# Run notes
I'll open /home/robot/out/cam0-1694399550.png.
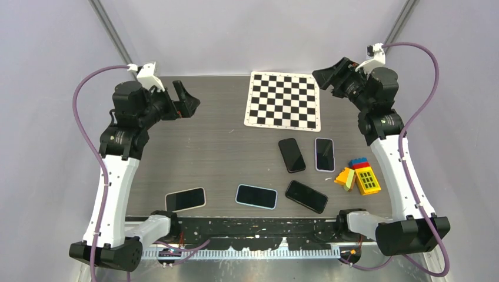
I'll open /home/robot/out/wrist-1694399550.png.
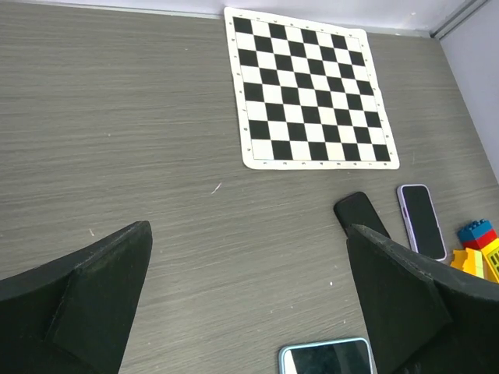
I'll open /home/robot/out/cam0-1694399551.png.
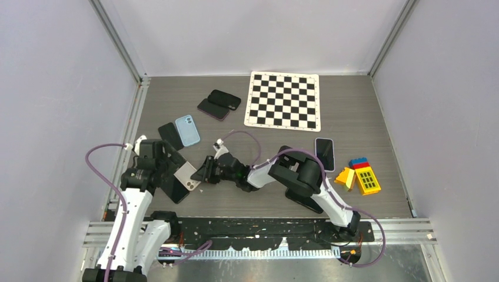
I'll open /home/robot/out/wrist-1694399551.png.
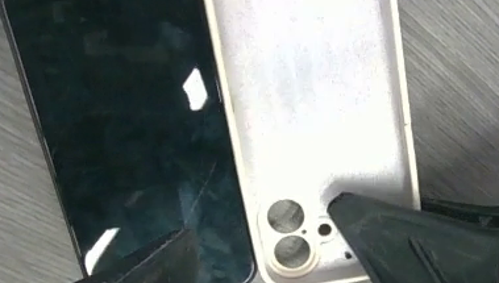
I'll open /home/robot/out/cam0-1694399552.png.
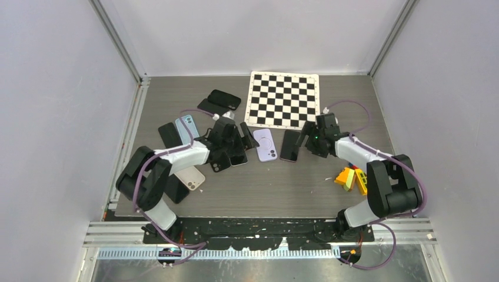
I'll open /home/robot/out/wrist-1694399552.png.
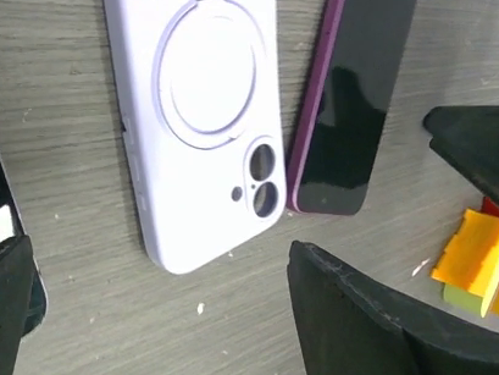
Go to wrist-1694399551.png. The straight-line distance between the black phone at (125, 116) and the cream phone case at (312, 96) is 7.8 centimetres.
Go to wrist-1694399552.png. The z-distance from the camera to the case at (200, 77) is 19.7 centimetres.
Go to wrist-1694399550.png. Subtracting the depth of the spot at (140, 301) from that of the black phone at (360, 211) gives 15.5 centimetres.
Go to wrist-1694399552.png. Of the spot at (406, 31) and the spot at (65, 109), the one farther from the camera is the spot at (406, 31).
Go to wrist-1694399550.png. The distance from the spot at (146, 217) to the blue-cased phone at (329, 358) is 33.9 centimetres.
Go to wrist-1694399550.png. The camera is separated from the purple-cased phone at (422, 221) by 63.8 centimetres.
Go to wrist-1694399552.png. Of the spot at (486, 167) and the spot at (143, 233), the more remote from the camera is the spot at (486, 167).
